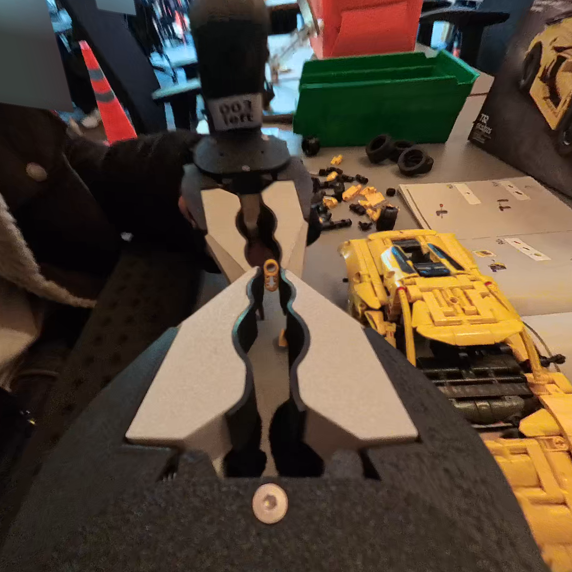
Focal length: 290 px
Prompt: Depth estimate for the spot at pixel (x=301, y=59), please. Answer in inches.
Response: 45 inches

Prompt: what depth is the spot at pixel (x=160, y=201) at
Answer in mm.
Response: 316 millimeters

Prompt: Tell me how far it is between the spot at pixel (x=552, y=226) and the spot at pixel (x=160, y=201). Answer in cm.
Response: 46 centimeters

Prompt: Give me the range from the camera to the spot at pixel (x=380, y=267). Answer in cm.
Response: 27 centimeters

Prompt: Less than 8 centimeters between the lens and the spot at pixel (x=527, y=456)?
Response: No

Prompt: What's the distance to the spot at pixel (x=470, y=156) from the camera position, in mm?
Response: 520 millimeters

